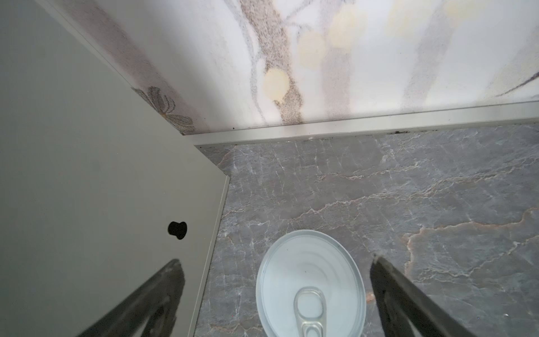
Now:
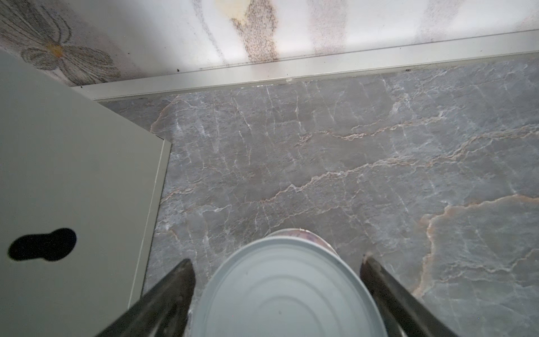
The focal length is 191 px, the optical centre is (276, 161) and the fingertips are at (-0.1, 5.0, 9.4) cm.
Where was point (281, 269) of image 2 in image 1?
[306, 247]
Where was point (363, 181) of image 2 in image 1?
[362, 208]
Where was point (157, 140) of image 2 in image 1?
[223, 175]
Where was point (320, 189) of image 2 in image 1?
[331, 213]
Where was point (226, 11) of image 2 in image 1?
[271, 96]
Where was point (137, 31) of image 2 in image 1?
[213, 107]
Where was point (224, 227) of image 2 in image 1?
[264, 236]
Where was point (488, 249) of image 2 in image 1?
[451, 259]
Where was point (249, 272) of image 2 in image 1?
[289, 249]
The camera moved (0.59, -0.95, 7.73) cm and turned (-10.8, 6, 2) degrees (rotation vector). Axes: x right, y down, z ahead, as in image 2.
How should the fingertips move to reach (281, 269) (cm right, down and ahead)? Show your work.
Same point in image 1: (306, 247)
Lens distortion: small
Without the rotation = (306, 247) rotated by (10.8, -6, -2) degrees = (287, 205)
Disparity in y = 205 − 269 = -64 px
Pixels from centre = 205 − 161 = 44 px
Depth = (focal length × move down − pixels from centre × move ahead) / disparity = (191 × (-0.95) − 44 × 7.73) / (-64) = (-181.45 − 340.12) / (-64) = -521.57 / (-64) = 8.1 cm
Right of the camera ≈ 0.2 cm
Down from the camera ≈ 4.3 cm
Offset = (right, down, depth) − fingertips = (0.2, 4.3, 8.1) − (-0.1, 5.0, 9.4) = (0.3, -0.7, -1.3) cm
Between the fingers? maybe
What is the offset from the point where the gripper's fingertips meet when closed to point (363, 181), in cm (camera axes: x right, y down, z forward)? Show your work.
Same point in image 1: (362, 208)
Lens distortion: small
Without the rotation = (362, 208) rotated by (10.8, -6, -2) degrees = (338, 168)
Disparity in x = 338 − 363 = -25 px
Pixels from centre = 338 − 276 = 62 px
Depth = (focal length × move right − pixels from centre × move ahead) / disparity = (191 × 0.59 − 62 × 7.73) / (-25) = (112.69 − 479.26) / (-25) = -366.57 / (-25) = 14.7 cm
Right of the camera = (x − centre x) × depth / focal length = (363 − 276) × 14.7 / 191 = 6.7 cm
Down from the camera = (y − centre y) × depth / focal length = (181 − 161) × 14.7 / 191 = 1.5 cm
Offset = (right, down, depth) − fingertips = (6.7, 1.5, 14.7) − (-0.1, 5.0, 9.4) = (6.8, -3.5, 5.3) cm
Between the fingers? no
